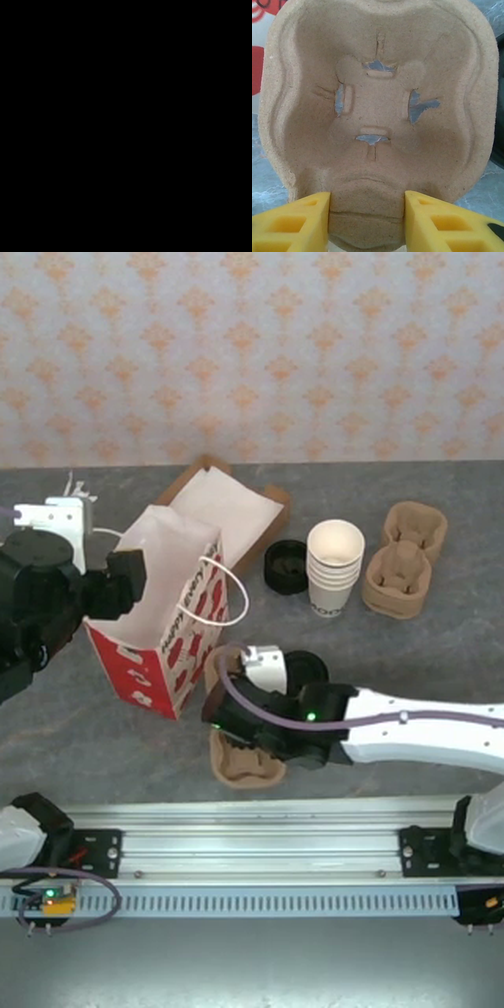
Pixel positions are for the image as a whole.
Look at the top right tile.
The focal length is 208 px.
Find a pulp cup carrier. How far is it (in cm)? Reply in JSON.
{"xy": [376, 103], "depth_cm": 13.8}
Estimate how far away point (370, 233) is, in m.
0.089
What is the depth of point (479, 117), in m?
0.092
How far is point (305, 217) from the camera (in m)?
0.068
